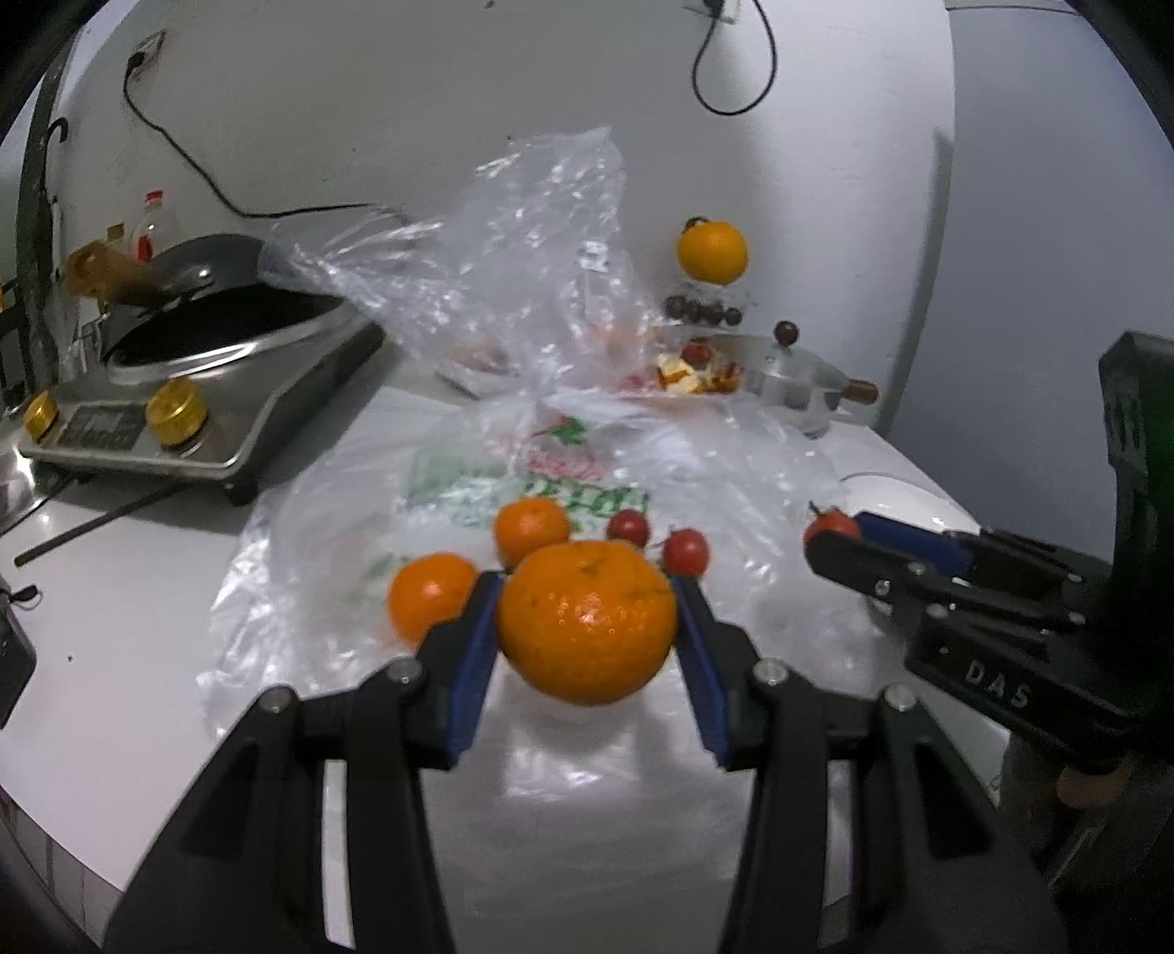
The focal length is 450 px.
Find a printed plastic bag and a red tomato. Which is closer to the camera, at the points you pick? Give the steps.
Printed plastic bag: pixel (515, 289), depth ≈ 33.5 cm
Red tomato: pixel (687, 548), depth ≈ 23.1 cm
Comparison: 23.1 < 33.5
Closer to the camera: red tomato
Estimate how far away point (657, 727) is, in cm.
16.1
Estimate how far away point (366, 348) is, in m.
0.415
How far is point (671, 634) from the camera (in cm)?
10.0
